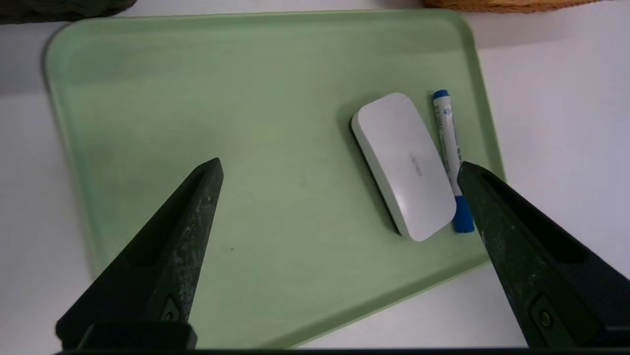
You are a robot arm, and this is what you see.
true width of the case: 6 centimetres
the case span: 13 centimetres
